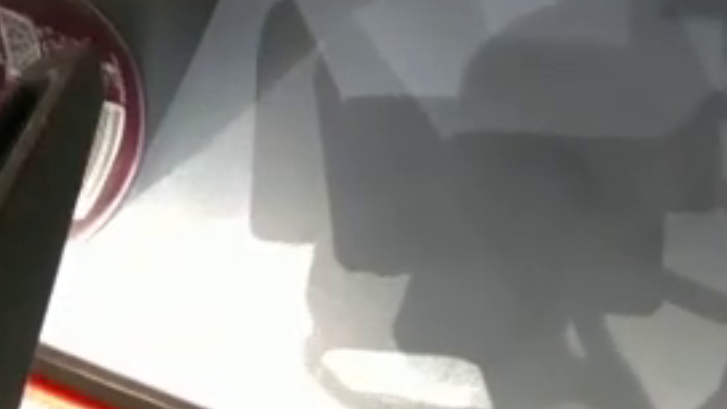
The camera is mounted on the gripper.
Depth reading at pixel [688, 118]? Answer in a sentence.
The camera is 0.181 metres from pixel [688, 118].

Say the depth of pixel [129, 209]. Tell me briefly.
Around 0.209 metres.

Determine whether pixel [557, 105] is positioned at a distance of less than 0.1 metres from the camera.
no

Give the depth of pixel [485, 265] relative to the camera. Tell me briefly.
Approximately 0.194 metres.

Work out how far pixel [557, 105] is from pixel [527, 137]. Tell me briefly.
Just about 0.009 metres.

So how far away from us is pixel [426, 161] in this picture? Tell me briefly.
Somewhere near 0.194 metres.

